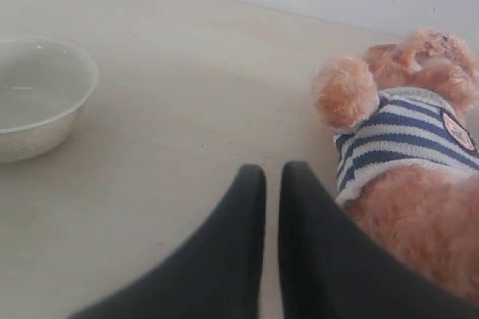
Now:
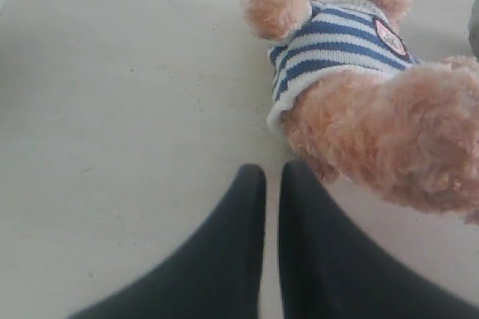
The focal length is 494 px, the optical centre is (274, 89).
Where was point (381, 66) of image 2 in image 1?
[450, 161]
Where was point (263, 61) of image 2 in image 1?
[328, 145]
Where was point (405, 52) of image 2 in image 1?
[473, 147]
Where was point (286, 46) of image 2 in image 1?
[353, 134]
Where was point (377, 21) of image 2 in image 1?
[445, 114]
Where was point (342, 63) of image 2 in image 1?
[410, 156]
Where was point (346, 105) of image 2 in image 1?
[416, 202]
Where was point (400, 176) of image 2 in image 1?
[474, 285]
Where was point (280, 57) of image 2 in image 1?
[346, 145]
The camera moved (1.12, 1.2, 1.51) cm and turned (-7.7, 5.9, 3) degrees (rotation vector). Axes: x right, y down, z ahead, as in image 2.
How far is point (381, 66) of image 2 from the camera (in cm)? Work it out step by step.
Same point in image 1: (450, 161)
Lens distortion: small
With the camera's turn undone = (450, 161) rotated by (7.7, -5.9, -3) degrees = (395, 85)
Parallax in y = 85 - 66 = 19 px
Pixels from centre = 85 - 89 = -4 px
Depth = (focal length * move down - pixels from centre * move ahead) / parallax = (494 * 1.2 - (-4) * 1.51) / 19 = (592.8 - (-6.04)) / 19 = 598.84 / 19 = 31.5 cm
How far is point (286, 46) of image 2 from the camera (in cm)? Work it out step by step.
Same point in image 1: (353, 134)
Lens distortion: small
With the camera's turn undone = (353, 134) rotated by (7.7, -5.9, -3) degrees = (302, 65)
Parallax in y = 65 - 46 = 19 px
Pixels from centre = 65 - 89 = -24 px
Depth = (focal length * move down - pixels from centre * move ahead) / parallax = (494 * 1.2 - (-24) * 1.51) / 19 = (592.8 - (-36.24)) / 19 = 629.04 / 19 = 33.1 cm
